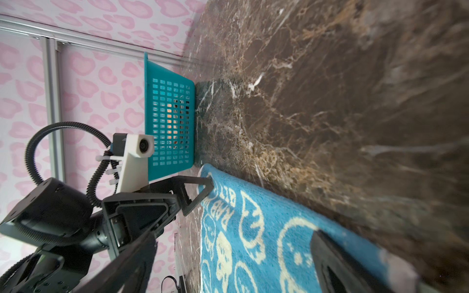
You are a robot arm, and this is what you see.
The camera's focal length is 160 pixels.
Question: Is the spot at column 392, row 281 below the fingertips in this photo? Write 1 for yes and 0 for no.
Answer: 1

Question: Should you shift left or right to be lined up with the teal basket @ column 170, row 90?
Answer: Left

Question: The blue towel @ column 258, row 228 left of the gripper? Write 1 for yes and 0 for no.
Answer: 0

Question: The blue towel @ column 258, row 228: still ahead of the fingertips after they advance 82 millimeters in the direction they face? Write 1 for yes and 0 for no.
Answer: 0

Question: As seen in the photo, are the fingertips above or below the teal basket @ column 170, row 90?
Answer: Below

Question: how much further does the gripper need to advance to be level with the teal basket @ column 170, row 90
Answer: Roughly 29.8 centimeters

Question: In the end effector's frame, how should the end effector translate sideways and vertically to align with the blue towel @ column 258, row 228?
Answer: Right 2.3 centimeters, down 3.7 centimeters

